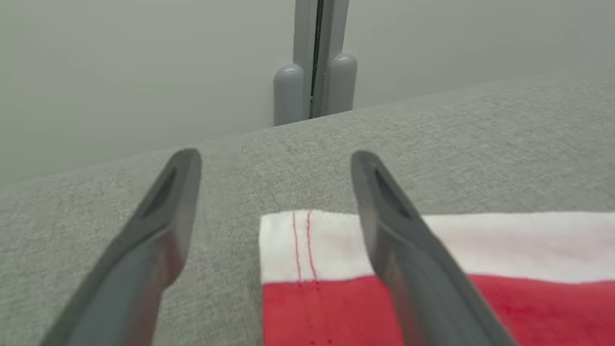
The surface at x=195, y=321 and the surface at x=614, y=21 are 30.8 inches apart.
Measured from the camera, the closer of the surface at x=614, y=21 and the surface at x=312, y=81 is the surface at x=312, y=81.
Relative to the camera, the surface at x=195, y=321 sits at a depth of 5.2 inches.
